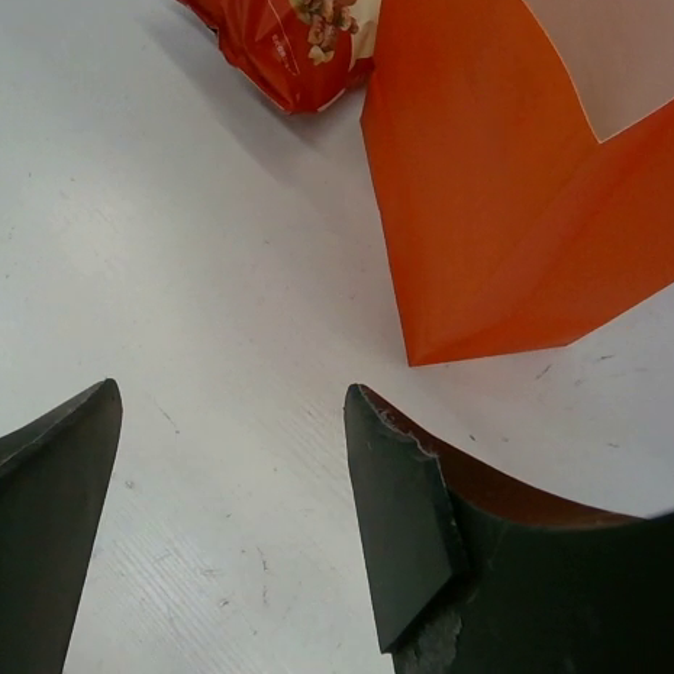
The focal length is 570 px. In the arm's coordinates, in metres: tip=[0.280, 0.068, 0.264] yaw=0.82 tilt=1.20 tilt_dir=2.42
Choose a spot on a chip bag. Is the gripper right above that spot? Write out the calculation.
Chip bag: pixel (299, 35)
Going straight down, the gripper lands at: (267, 473)
Offset right in the image ≈ 0.024 m
Offset up in the image ≈ 0.288 m
Image right, in the arm's axes = (cos(yaw), sin(yaw)) = (cos(0.82), sin(0.82)) = (0.682, 0.731)
Image up, in the arm's axes = (-sin(yaw), cos(yaw)) = (-0.731, 0.682)
Move = offset right · image right + offset up · image up = 0.024 · (0.682, 0.731) + 0.288 · (-0.731, 0.682) = (-0.194, 0.214) m
Goal = tip + move = (0.280, 0.068) + (-0.194, 0.214) = (0.086, 0.282) m
Length of the move = √((-0.194)² + 0.214²) = 0.289 m
Lined up (within 0.02 m)? 0.289 ≥ 0.02, so no
